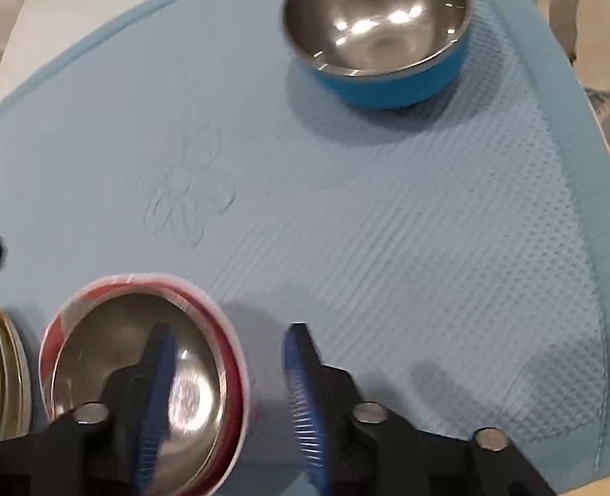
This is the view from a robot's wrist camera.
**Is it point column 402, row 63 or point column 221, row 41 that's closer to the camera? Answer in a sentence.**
From the camera's viewpoint, the closer of point column 402, row 63 and point column 221, row 41 is point column 402, row 63.

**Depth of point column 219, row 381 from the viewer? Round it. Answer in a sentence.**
The z-distance from the camera to point column 219, row 381 is 7 in.

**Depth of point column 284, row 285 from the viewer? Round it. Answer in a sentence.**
The image puts point column 284, row 285 at a depth of 10 in.

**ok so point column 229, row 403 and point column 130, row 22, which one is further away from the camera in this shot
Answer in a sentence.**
In this photo, of point column 229, row 403 and point column 130, row 22, the more distant one is point column 130, row 22.

